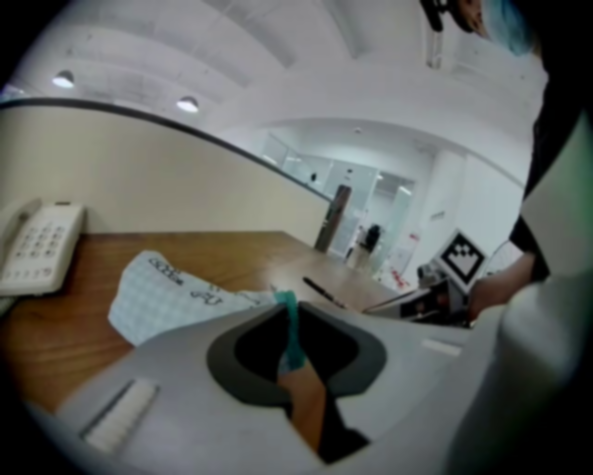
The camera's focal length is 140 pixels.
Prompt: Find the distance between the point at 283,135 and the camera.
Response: I'd estimate 361 centimeters.

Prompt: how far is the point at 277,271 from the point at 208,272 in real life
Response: About 16 centimeters apart.

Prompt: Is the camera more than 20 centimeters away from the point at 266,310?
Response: no

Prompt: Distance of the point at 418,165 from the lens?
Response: Close to 248 centimeters.

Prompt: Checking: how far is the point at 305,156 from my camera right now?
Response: Somewhere near 421 centimeters.

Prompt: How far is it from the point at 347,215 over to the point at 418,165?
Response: Straight line: 222 centimeters.

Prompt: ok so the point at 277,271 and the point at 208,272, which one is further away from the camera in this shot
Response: I think the point at 277,271.

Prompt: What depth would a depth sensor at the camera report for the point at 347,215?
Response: It's 369 centimeters away.

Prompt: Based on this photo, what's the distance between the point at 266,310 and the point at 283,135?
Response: Close to 462 centimeters.

